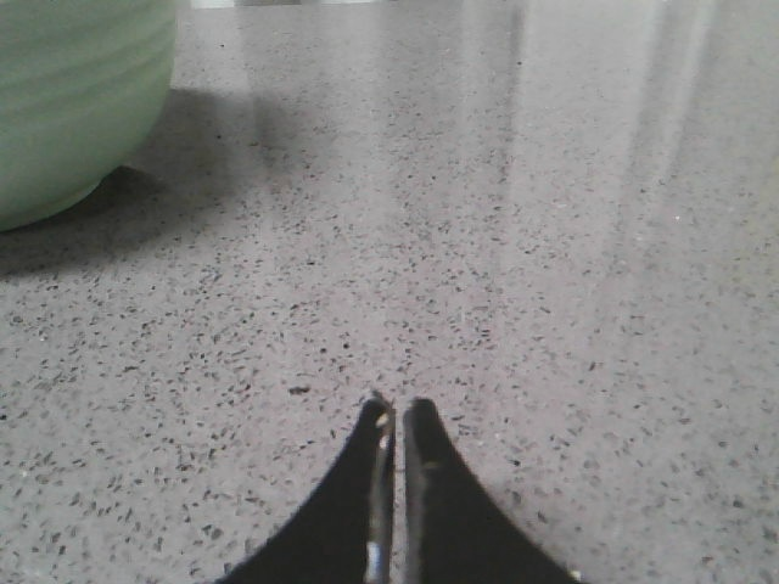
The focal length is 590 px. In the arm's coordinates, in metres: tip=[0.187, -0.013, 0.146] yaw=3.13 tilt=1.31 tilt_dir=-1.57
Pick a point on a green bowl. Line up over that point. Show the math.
Green bowl: pixel (73, 99)
Going straight down, the gripper lands at: (405, 546)
Gap right in the picture ≈ -0.106 m
Gap up in the picture ≈ 0.129 m
Picture right, in the arm's axes = (cos(yaw), sin(yaw)) = (cos(3.13), sin(3.13)) = (-1.000, 0.012)
Picture up, in the arm's axes = (-sin(yaw), cos(yaw)) = (-0.012, -1.000)
Move = gap right × picture right + gap up × picture up = -0.106 × (-1.000, 0.012) + 0.129 × (-0.012, -1.000) = (0.104, -0.130) m
Target = tip + move = (0.187, -0.013) + (0.104, -0.130) = (0.291, -0.143) m
Length of the move = √(0.104² + (-0.130)²) = 0.166 m
Lined up already (within 0.02 m)? 0.166 ≥ 0.02, so no
